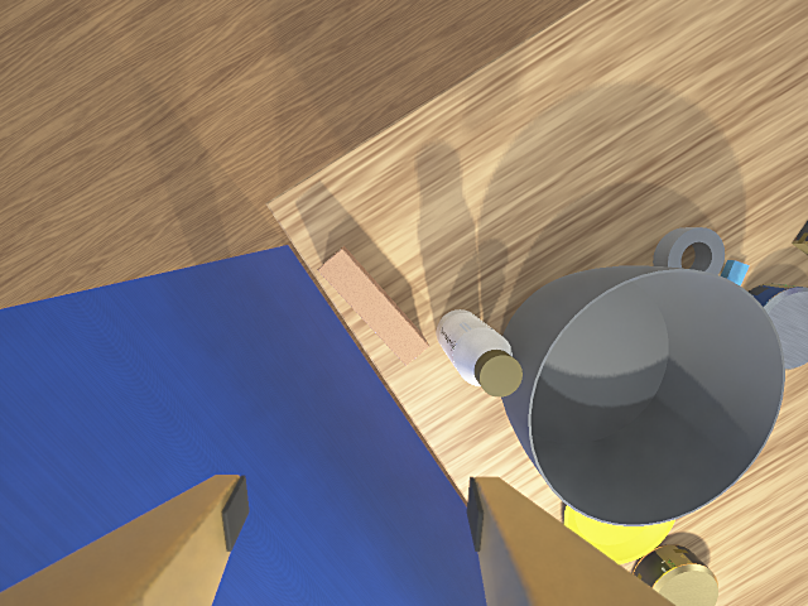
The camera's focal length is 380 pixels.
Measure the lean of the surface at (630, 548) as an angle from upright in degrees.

56°

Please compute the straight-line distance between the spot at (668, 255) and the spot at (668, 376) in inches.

5 in

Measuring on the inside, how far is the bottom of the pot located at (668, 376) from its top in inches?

4 in

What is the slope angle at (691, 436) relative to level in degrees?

84°

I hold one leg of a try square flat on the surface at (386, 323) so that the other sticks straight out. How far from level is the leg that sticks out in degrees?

90°

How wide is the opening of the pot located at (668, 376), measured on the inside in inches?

8 in

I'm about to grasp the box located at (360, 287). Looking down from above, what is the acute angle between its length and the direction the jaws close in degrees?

48°

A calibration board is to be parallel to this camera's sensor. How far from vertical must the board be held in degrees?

77°

